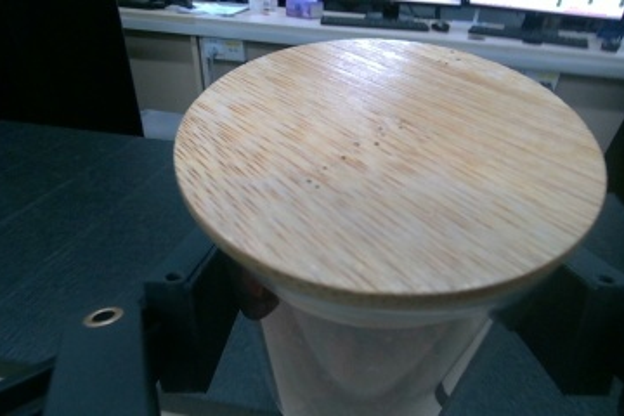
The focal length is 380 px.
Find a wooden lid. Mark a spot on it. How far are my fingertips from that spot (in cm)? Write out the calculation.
Where the fingertips would meet: at (363, 229), depth ≈ 11.2 cm
Wooden lid: at (392, 169), depth ≈ 6.6 cm
Forward = object depth - fingertip depth = 6.6 - 11.2 = -4.6 cm
Right of the fingertips ≈ 0.1 cm
Down from the fingertips ≈ -1.3 cm
Distance = √(forward² + right² + down²) = √((-4.6)² + 0.1² + (-1.3)²) = 4.8 cm
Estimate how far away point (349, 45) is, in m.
0.101
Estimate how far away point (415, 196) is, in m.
0.061
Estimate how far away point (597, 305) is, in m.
0.067
